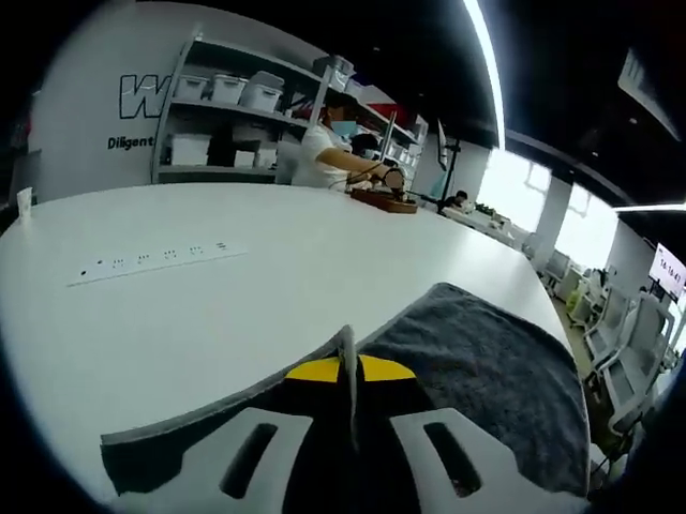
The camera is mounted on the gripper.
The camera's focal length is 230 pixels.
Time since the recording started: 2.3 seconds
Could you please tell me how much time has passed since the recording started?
2.3 seconds have passed since the recording started.
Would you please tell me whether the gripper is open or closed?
The gripper looks closed, with its fingertips pinching some fabric.
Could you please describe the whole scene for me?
A gripper with yellow-tipped fingers is at a large white table, where a dark grey cloth is spread out. Behind the table, a person in a white top and a face mask is near shelves holding white bins. The room beyond has bright windows, strip lights, office chairs and another person in the background.
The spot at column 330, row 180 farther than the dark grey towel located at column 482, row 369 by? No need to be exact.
Roughly 114 centimeters.
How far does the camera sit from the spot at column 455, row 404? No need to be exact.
Roughly 15 centimeters.
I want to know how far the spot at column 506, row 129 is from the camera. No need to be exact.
Roughly 352 centimeters.
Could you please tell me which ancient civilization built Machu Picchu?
Machu Picchu was built by the Inca civilization.
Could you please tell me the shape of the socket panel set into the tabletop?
It is a long, narrow rectangle.
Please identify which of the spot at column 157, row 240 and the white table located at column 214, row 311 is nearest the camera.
The white table located at column 214, row 311.
